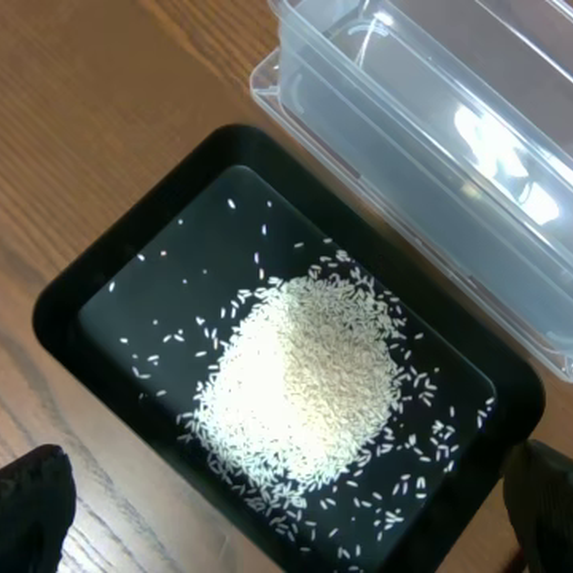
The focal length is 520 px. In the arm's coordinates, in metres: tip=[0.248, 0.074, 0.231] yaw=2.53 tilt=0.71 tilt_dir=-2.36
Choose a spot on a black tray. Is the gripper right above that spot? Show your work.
Black tray: at (177, 287)
Going straight down, the gripper lands at: (228, 432)
Offset right in the image: about -0.036 m
Offset up in the image: about 0.092 m
Image right, in the arm's axes = (cos(yaw), sin(yaw)) = (cos(2.53), sin(2.53)) = (-0.819, 0.574)
Image up, in the arm's axes = (-sin(yaw), cos(yaw)) = (-0.574, -0.819)
Move = offset right * image right + offset up * image up = -0.036 * (-0.819, 0.574) + 0.092 * (-0.574, -0.819) = (-0.023, -0.096) m
New position = tip + move = (0.248, 0.074) + (-0.023, -0.096) = (0.225, -0.022) m
Distance to move = sqrt((-0.023)^2 + (-0.096)^2) = 0.099 m
Lined up (within 0.02 m)? 0.099 >= 0.02, so no
